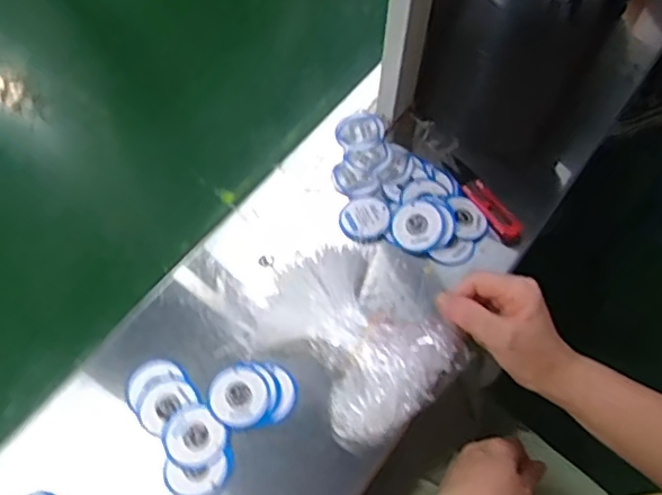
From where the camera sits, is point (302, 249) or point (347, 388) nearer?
point (347, 388)

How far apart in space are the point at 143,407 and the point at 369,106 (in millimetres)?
360

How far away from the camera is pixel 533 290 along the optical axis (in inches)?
18.93

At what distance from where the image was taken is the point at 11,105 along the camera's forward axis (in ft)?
2.219

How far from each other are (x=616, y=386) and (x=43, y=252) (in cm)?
51.4

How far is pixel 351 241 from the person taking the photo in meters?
0.569

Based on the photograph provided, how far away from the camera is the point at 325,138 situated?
632mm

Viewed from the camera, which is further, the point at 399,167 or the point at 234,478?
the point at 399,167

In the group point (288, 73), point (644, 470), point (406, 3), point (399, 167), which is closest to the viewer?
point (644, 470)

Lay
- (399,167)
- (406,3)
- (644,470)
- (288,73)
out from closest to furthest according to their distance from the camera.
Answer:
1. (644,470)
2. (406,3)
3. (399,167)
4. (288,73)

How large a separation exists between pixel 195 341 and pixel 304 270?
4.23 inches

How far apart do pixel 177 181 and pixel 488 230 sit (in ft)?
0.998

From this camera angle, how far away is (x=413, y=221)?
57.1 cm

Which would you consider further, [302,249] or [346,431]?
[302,249]

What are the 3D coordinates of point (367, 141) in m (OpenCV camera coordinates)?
(0.036, -0.105, 0.625)

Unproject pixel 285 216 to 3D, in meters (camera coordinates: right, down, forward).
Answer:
(-0.042, -0.029, 0.587)

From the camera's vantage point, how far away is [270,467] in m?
0.476

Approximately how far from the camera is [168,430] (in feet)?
1.597

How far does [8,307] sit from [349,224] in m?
0.322

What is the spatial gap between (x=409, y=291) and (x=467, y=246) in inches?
2.68

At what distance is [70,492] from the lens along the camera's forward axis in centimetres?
46.6

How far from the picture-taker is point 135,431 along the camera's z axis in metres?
0.487

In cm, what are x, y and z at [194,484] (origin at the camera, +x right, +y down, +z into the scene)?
(-10.0, 17.4, 46.6)
